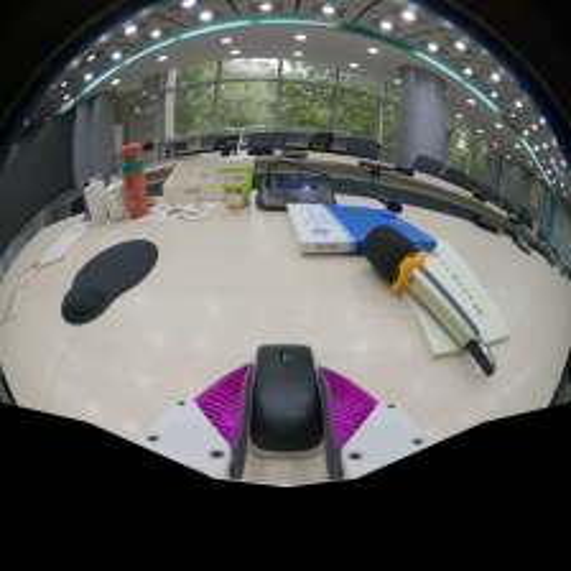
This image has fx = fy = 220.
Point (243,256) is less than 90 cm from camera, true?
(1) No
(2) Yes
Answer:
2
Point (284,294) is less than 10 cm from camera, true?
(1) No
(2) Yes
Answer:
1
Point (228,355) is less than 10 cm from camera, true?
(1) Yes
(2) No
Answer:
2
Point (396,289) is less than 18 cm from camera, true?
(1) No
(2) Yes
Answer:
1
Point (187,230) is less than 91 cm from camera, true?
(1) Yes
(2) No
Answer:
1
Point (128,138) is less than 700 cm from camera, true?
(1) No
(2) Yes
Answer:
2
